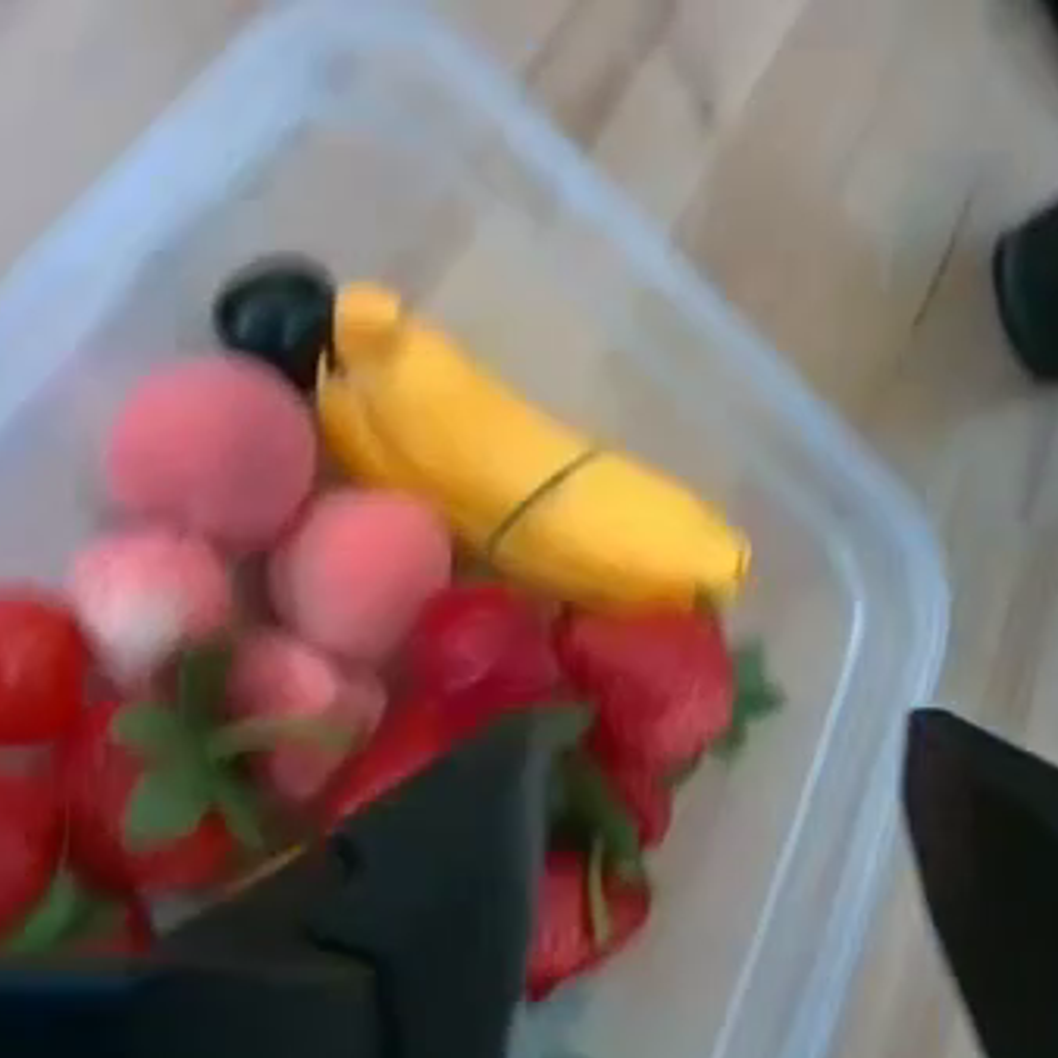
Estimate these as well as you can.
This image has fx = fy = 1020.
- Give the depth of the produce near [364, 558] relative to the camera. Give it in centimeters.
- 17.4 cm
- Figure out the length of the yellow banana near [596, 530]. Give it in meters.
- 0.081 m
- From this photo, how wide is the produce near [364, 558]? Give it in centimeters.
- 2.5 cm
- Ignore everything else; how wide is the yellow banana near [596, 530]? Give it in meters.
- 0.029 m
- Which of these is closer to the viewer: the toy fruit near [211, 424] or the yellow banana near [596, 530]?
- the toy fruit
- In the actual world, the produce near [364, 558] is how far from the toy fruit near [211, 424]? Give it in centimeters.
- 3.3 cm
